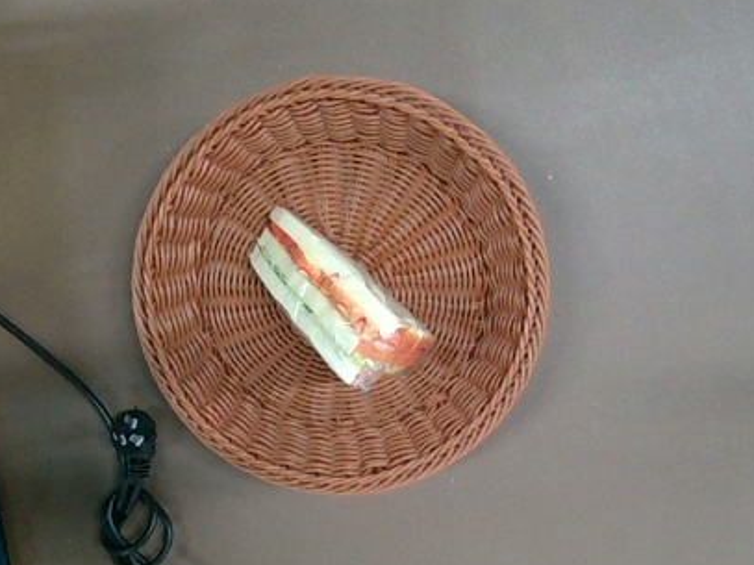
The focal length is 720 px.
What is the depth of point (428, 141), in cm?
49.5
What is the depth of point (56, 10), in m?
0.52
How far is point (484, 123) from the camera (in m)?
0.52
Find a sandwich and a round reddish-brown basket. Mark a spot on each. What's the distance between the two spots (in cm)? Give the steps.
Sandwich: at (338, 299), depth ≈ 45.8 cm
Round reddish-brown basket: at (452, 180), depth ≈ 51.6 cm
Offset in the image plane ≈ 12.3 cm
Depth offset = 51.6 - 45.8 = 5.8 cm
Total distance = √(offset in the image plane² + depth offset²) = √(12.3² + 5.8²) = 13.6 cm
